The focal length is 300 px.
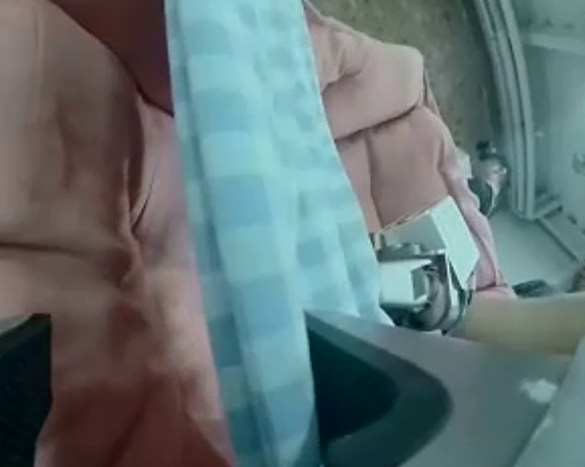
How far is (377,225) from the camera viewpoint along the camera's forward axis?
56.8 cm

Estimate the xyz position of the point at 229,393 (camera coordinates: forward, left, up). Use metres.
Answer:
(0.072, 0.012, -0.039)

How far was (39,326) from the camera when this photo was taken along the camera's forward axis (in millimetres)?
60

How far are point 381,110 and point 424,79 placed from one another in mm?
164

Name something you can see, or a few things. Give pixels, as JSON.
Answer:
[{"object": "pink cushion", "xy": [35, 122]}, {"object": "checked cloth", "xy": [252, 122]}]

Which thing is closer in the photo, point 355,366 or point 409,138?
point 355,366

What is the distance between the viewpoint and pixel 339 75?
0.458 meters

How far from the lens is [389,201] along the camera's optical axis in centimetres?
56.7

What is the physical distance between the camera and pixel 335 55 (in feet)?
1.403

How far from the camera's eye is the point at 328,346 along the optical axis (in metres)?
0.079

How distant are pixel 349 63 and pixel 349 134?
134 millimetres

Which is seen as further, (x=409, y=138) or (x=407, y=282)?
(x=409, y=138)

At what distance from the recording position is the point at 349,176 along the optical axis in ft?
1.835

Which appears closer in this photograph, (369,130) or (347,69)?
(347,69)

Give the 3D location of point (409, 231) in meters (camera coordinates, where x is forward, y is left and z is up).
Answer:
(0.282, -0.101, 0.000)

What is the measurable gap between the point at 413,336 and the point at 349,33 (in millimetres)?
487

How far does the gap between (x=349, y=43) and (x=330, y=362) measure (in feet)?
1.586

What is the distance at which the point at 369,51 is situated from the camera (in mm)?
475
